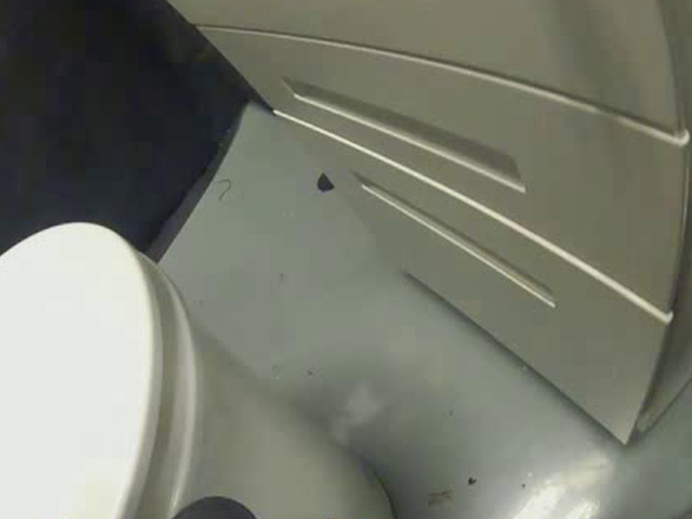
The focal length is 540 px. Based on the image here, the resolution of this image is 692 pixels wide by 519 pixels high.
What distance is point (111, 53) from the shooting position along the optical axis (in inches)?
34.73

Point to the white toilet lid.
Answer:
[2,419]

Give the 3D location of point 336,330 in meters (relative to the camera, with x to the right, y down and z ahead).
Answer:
(-0.009, 0.095, 0.633)

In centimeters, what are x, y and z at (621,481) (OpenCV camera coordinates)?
(26.5, 21.2, 40.5)

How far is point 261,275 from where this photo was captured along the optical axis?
2.402 ft

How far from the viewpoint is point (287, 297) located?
27.17 inches

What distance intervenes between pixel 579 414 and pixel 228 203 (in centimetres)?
62.9

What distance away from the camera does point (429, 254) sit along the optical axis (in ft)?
1.467

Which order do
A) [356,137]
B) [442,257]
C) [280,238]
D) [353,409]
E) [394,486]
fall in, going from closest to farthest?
[356,137] < [442,257] < [394,486] < [353,409] < [280,238]

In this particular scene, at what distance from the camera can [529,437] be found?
1.554 feet

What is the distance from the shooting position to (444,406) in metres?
0.529

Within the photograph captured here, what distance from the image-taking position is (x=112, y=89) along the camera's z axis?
905mm

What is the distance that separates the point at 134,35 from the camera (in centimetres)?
90.7

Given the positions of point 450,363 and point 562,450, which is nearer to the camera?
point 562,450

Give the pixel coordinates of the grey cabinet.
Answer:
(455, 73)

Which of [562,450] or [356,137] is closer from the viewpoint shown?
[356,137]

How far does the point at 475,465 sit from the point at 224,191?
0.626m

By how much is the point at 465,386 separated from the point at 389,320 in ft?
0.423

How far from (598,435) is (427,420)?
178 mm
